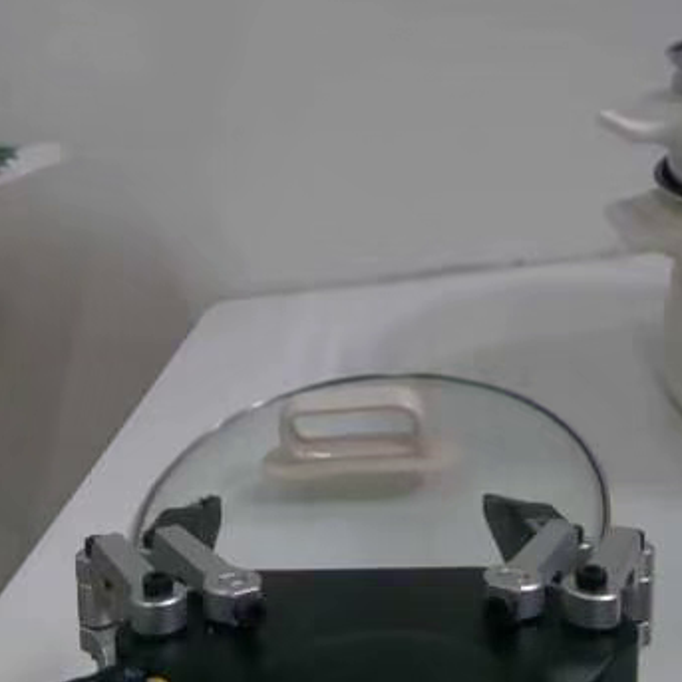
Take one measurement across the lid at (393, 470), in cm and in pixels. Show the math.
Physical size ≈ 28.7 cm
Endpoints: (165, 475), (598, 467)
Apparent size = √((598 − 165)² + (475 − 467)²) = 433 px
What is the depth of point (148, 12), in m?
0.661
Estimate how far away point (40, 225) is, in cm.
78.2
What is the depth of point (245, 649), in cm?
14.6
